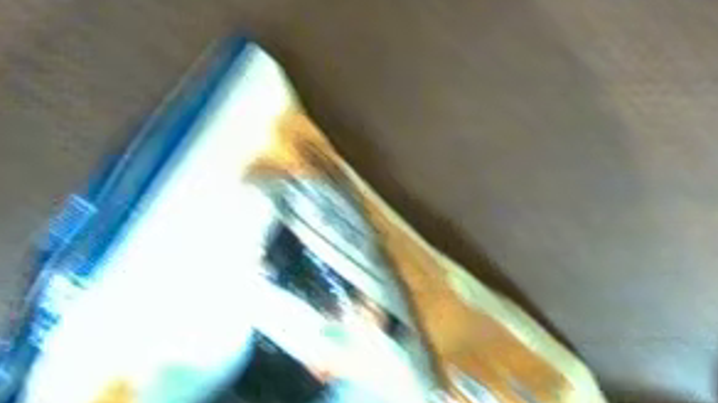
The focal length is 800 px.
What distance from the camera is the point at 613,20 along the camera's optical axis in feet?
0.579

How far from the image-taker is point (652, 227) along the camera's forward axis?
0.192 meters

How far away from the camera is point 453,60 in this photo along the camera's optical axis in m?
0.181

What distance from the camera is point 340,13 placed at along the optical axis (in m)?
0.180

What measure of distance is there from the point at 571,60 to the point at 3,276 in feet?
0.478

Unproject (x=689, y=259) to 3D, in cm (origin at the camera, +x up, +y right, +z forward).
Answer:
(-1.5, 8.3, 19.4)

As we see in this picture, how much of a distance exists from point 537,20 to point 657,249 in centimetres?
6.5

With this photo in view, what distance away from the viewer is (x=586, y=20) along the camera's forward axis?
0.580 ft

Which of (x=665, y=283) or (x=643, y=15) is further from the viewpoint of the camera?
(x=665, y=283)

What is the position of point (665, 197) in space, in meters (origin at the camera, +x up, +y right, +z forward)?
(0.001, 0.075, 0.189)

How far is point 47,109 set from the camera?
7.50 inches

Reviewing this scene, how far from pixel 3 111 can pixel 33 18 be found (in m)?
0.023

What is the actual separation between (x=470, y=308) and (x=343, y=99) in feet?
0.190

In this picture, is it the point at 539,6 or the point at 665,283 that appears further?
the point at 665,283

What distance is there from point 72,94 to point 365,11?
70 mm

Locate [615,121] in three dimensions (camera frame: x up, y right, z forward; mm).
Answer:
(19, 61, 184)

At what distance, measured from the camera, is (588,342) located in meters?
0.203

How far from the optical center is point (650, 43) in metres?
0.177

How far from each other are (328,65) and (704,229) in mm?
101

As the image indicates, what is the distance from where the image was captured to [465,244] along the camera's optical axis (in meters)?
0.196
